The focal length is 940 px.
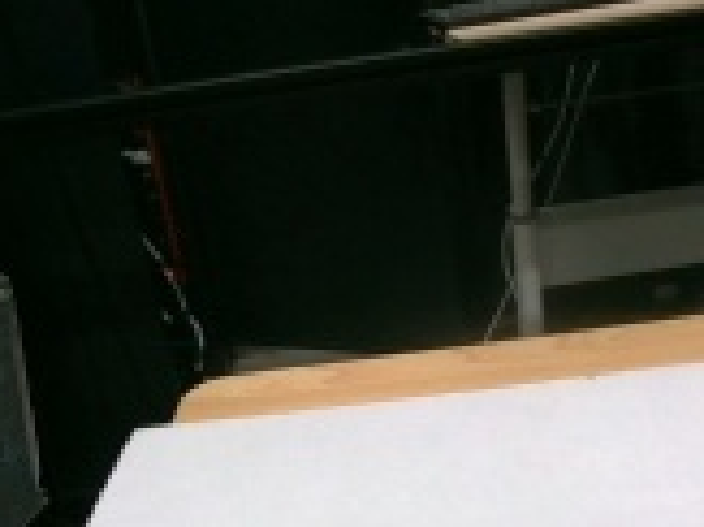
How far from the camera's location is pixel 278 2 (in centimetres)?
194.7

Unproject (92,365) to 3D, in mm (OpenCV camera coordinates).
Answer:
(-399, 159, 1448)

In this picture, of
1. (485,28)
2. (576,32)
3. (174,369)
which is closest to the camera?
(576,32)

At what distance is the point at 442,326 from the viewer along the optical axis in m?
2.061

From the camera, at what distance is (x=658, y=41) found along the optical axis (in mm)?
1106

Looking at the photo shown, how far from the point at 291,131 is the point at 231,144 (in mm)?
133

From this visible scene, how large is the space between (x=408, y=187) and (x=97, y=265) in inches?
30.47

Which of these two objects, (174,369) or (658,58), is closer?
(174,369)

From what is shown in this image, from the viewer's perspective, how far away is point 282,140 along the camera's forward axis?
1.996 metres

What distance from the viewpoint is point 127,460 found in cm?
39.4

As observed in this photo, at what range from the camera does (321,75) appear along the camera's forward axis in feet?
3.486

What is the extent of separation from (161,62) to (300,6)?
0.316m

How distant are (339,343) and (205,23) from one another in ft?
2.386

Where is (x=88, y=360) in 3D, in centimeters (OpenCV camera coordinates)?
(-40.4, 15.2, 144.6)

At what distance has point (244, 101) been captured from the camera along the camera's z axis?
3.525 feet

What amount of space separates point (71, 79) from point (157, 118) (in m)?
0.372

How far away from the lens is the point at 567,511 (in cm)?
30.7

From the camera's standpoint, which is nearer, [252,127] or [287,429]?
[287,429]

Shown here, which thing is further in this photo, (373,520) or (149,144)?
(149,144)

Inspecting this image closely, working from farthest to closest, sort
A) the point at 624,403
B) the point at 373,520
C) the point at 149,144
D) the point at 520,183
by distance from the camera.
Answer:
1. the point at 149,144
2. the point at 520,183
3. the point at 624,403
4. the point at 373,520

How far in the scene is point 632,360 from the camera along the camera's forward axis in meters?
0.453

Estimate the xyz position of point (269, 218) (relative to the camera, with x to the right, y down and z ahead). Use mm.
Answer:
(-175, -93, 2043)

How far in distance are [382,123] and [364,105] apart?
4.9 centimetres
